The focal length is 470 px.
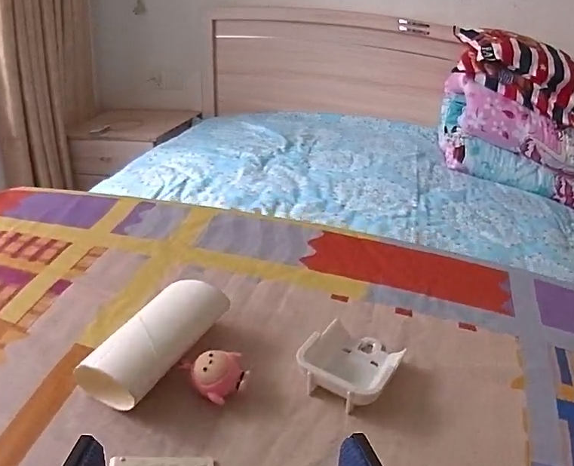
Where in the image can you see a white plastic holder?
(350, 366)

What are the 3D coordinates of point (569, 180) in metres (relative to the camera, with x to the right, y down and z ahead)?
(0.950, -0.226, 1.355)

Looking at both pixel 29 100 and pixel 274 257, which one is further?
pixel 29 100

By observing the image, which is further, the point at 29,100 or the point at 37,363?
the point at 29,100

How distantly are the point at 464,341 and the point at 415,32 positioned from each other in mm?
1691

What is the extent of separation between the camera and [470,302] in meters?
0.35

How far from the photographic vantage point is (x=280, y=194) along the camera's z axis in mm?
1165

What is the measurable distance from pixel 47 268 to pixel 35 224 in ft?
0.32

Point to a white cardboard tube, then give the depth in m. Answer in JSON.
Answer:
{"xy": [152, 344], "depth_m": 0.254}

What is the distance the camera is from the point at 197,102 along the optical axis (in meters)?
2.10

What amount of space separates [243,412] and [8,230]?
13.64 inches

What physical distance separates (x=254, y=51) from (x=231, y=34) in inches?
5.16

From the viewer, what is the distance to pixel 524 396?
10.63 inches

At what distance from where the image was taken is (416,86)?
1808 millimetres

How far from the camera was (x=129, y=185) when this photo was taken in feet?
4.16

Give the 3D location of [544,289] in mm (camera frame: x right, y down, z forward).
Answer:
(237, 39, 377)

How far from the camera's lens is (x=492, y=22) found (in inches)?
62.79

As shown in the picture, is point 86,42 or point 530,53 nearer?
point 530,53

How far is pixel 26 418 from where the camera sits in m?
0.23
